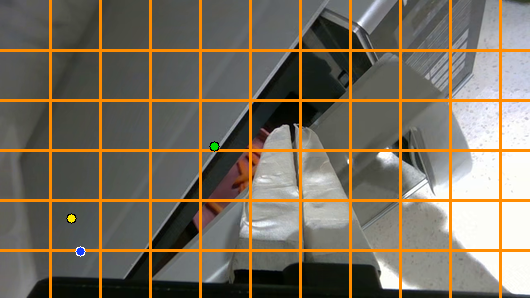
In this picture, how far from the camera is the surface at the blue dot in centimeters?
roughly 24.9 centimeters
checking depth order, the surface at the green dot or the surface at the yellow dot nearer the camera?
the surface at the green dot
